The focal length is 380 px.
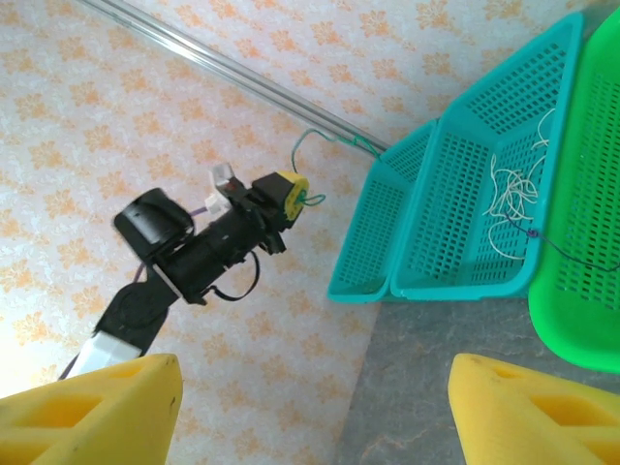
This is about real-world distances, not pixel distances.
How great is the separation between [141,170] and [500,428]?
77.9cm

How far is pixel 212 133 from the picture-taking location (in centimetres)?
79.7

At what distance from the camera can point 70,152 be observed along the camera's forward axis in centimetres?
70.0

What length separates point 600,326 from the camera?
1.053 feet

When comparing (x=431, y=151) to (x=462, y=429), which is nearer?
(x=462, y=429)

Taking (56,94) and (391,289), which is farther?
(56,94)

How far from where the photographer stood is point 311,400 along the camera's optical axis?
76.7 cm

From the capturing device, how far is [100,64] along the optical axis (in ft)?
2.444

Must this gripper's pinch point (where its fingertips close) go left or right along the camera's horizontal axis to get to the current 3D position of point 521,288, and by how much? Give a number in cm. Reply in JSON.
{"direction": "right", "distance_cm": 18.7}

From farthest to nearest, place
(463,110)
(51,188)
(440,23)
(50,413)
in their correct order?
(51,188), (463,110), (440,23), (50,413)

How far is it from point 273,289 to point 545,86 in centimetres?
58.0

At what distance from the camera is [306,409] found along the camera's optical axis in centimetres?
76.1

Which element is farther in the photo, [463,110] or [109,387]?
[463,110]

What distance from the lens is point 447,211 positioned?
60.6 cm

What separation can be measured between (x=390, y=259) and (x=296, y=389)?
336 millimetres

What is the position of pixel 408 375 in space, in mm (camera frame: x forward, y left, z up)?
(614, -154, -238)

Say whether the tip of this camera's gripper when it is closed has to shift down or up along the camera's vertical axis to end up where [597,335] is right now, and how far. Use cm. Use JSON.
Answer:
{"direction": "down", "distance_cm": 5.3}

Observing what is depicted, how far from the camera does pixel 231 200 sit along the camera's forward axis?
0.459 m

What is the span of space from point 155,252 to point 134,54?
559mm

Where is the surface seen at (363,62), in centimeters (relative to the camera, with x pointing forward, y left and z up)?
(68.2, -9.0, 30.2)

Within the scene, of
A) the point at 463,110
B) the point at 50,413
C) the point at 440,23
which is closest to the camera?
the point at 50,413

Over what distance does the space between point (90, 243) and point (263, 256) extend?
0.320m

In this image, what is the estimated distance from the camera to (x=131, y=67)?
0.764 meters

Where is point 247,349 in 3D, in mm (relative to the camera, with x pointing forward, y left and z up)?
(745, 131, -236)

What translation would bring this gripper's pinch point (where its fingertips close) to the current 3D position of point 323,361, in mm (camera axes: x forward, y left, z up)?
(697, -19, -242)

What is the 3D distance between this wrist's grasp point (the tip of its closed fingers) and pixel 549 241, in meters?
0.320

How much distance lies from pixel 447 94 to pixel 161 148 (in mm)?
558
